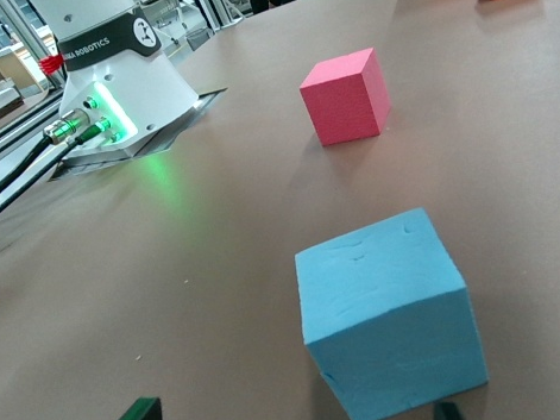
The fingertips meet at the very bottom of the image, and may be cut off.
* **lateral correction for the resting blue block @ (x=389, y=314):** right
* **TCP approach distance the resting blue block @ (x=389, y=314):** 9 mm
